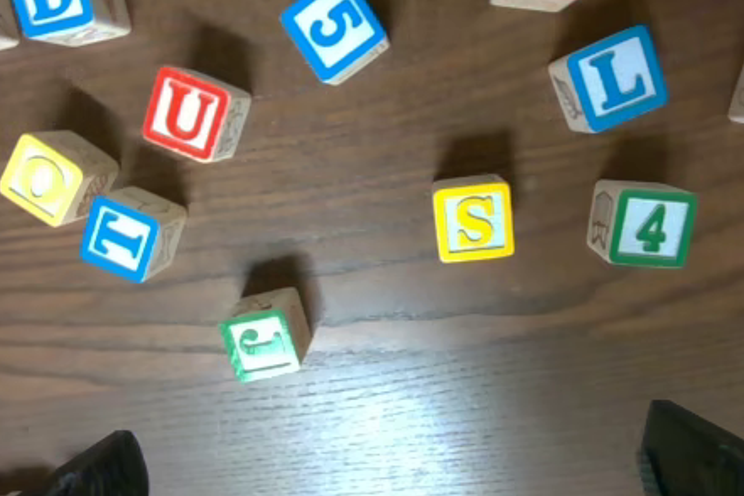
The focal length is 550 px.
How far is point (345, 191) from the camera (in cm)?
25.0
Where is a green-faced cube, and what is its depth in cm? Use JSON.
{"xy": [643, 211], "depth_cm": 21.2}
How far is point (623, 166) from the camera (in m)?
0.237
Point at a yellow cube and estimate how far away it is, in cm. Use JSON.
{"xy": [471, 201], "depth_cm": 21.6}
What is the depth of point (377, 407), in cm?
27.8
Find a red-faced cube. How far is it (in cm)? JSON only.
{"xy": [198, 110], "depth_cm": 21.6}
